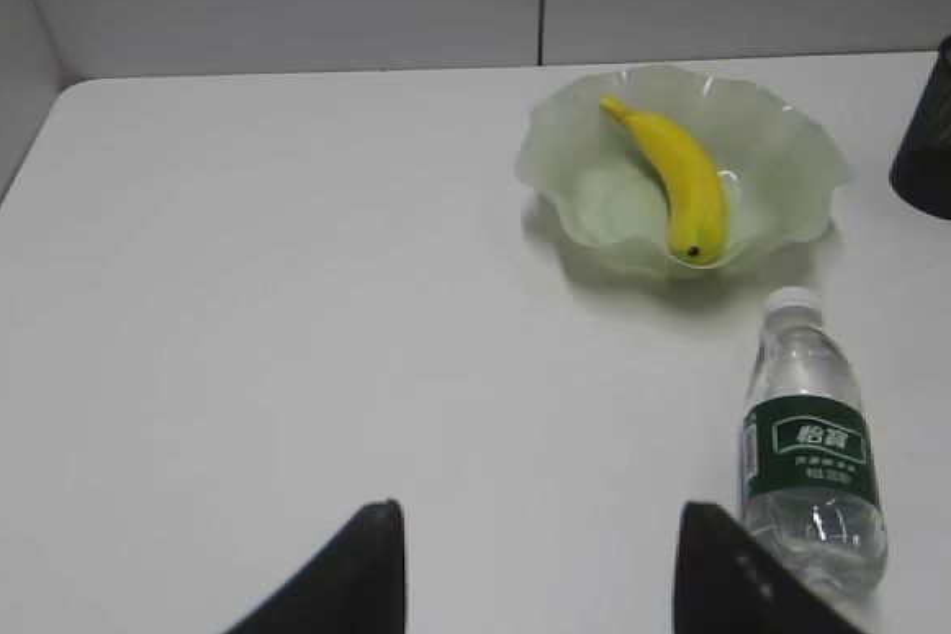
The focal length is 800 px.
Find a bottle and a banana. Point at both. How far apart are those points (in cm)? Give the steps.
Bottle: pixel (809, 480), depth: about 35.3 cm
Banana: pixel (696, 235), depth: about 46.3 cm
Gap across the image: about 12.5 cm
Depth gap = 46.3 - 35.3 = 11.0 cm
Distance = sqrt(gap across the image^2 + depth gap^2) = sqrt(12.5^2 + 11.0^2) = 16.7 cm
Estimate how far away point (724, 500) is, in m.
0.406
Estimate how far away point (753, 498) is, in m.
0.367
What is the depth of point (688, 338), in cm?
48.4
